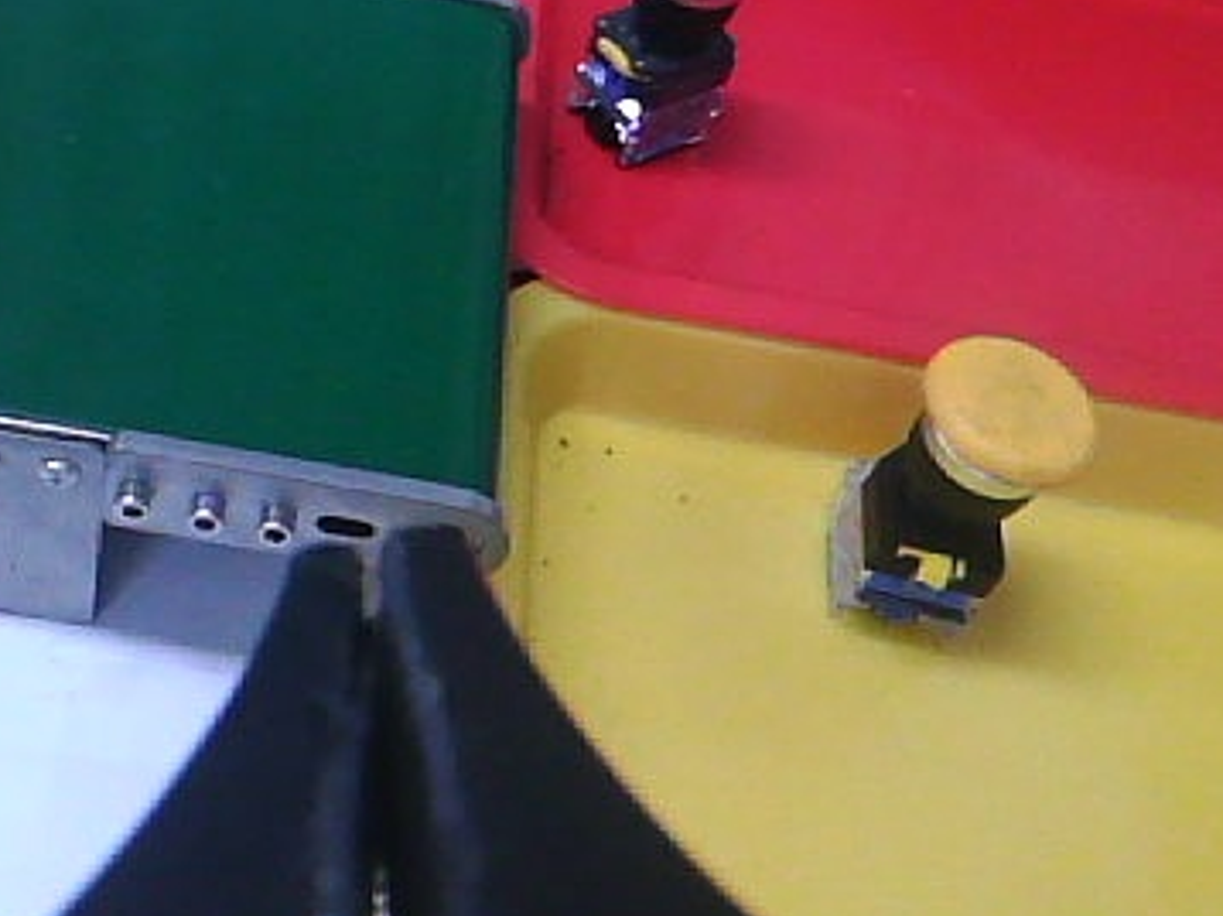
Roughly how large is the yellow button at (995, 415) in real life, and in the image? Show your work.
Physical span ≈ 3.5 cm
Edge pixels: (927, 415), (1091, 415)
Apparent span = 1091 − 927 = 164 px
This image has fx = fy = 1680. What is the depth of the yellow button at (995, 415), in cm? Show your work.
Depth = focal length × physical span ÷ apparent span = 1680 × 3.5 ÷ 164 = 35.9 cm
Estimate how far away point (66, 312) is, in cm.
34.7
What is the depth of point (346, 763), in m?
0.084
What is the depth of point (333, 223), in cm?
37.6
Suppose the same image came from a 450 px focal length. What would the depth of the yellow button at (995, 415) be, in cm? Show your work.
Depth = focal length × physical span ÷ apparent span = 450 × 3.5 ÷ 164 = 9.6 cm
